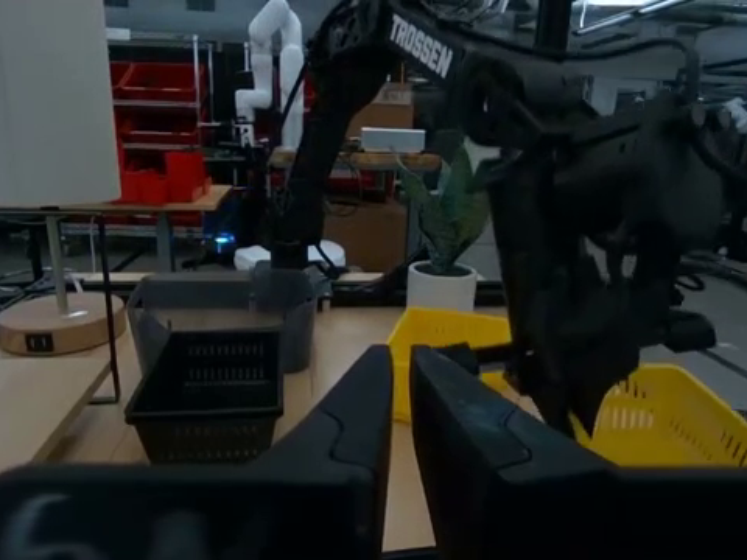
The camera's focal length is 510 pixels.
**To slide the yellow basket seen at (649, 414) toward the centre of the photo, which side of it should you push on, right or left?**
Right.

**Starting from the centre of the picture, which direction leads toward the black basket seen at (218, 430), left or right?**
Left.

